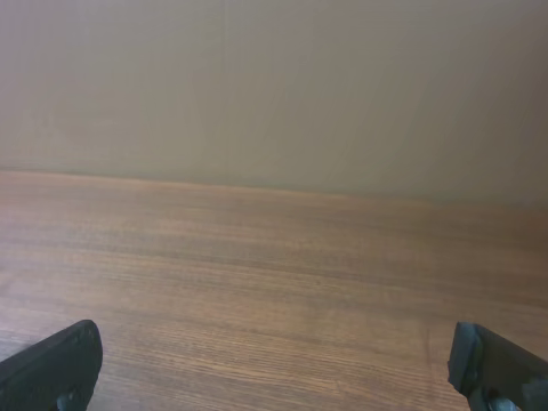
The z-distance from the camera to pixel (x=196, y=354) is 33 cm.
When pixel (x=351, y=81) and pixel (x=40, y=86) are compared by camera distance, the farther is pixel (x=40, y=86).
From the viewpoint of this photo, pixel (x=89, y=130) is 68 cm away.
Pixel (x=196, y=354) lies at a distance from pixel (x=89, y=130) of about 52 cm.
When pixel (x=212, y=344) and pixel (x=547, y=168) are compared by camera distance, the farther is pixel (x=547, y=168).
